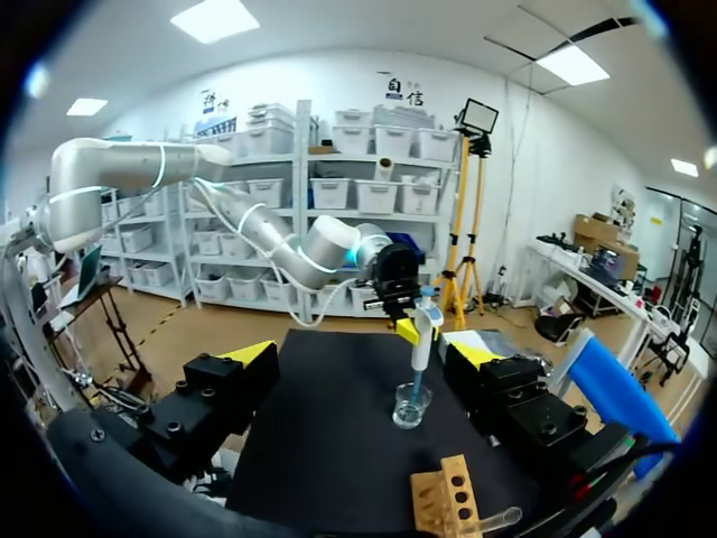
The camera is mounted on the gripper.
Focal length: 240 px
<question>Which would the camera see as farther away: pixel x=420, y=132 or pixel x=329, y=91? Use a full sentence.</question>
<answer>Between pixel x=329, y=91 and pixel x=420, y=132, the one that lies farther from the camera is pixel x=329, y=91.</answer>
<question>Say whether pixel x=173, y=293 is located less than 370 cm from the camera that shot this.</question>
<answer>yes</answer>
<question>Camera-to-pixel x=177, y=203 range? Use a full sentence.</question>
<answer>From the lens, pixel x=177, y=203 is about 186 cm away.</answer>
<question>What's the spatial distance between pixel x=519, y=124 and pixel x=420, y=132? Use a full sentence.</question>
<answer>The distance separating pixel x=519, y=124 and pixel x=420, y=132 is roughly 147 cm.</answer>
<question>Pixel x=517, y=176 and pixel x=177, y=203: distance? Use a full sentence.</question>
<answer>The distance from pixel x=517, y=176 to pixel x=177, y=203 is 363 cm.</answer>
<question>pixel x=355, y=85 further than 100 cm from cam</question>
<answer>yes</answer>
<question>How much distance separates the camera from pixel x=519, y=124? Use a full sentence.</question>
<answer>From the lens, pixel x=519, y=124 is about 185 cm away.</answer>
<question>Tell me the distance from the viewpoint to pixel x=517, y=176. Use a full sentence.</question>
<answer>The range from the camera to pixel x=517, y=176 is 205 cm.</answer>
